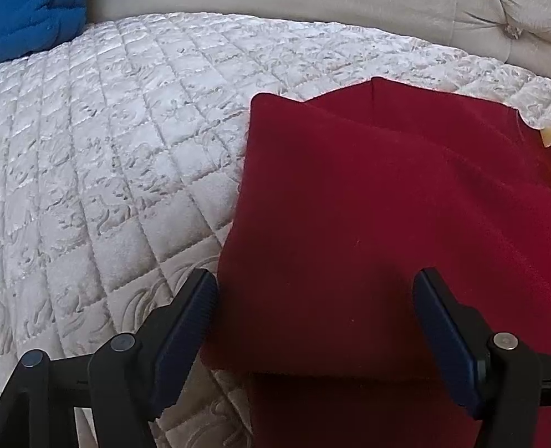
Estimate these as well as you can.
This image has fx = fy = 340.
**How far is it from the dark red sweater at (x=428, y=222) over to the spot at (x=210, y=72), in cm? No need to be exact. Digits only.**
20

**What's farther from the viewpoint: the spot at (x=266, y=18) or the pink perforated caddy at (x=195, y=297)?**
can't see any pink perforated caddy

